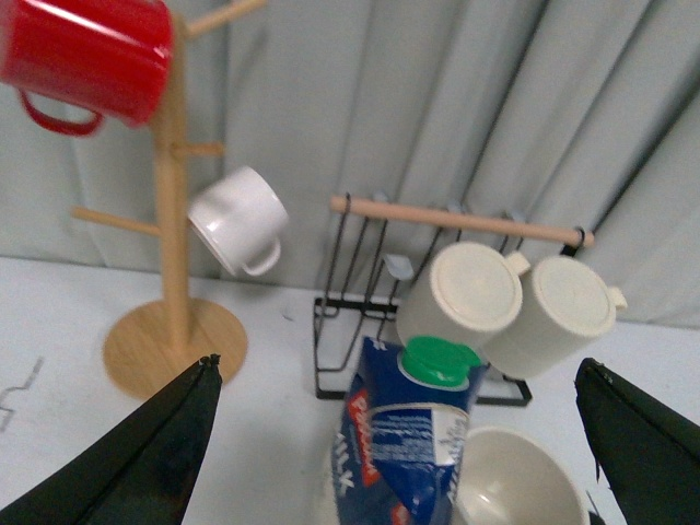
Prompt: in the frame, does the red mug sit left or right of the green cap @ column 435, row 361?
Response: left

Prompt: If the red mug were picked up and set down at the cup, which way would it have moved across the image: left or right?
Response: right

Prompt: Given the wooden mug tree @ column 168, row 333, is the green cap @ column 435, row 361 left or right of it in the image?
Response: right

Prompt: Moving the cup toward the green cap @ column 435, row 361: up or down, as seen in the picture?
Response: down

